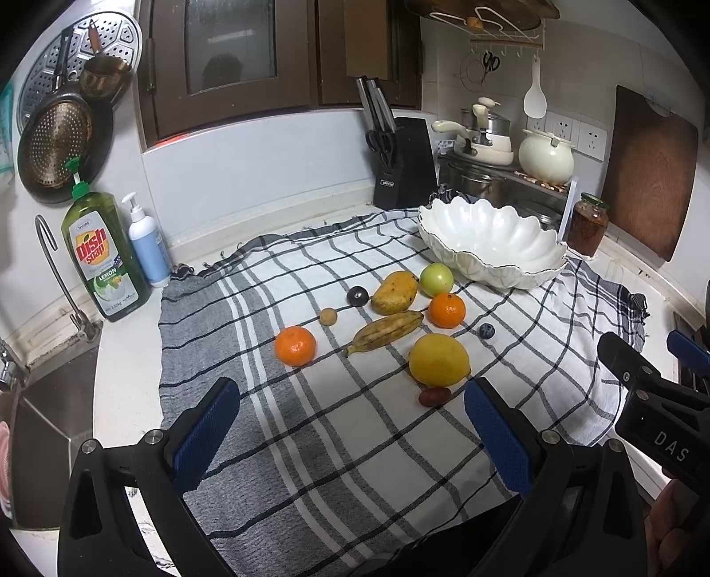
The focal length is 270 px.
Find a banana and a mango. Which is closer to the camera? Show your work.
Banana: at (385, 331), depth ≈ 30.4 cm
Mango: at (396, 291), depth ≈ 34.5 cm
Compare the depths: 30.4 < 34.5
Answer: banana
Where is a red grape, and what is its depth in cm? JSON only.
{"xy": [434, 396], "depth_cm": 24.4}
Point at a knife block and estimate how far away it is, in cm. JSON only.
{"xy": [401, 164], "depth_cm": 54.8}
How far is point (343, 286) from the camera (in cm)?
40.7
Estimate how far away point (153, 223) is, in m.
0.372
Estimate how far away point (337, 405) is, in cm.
25.8
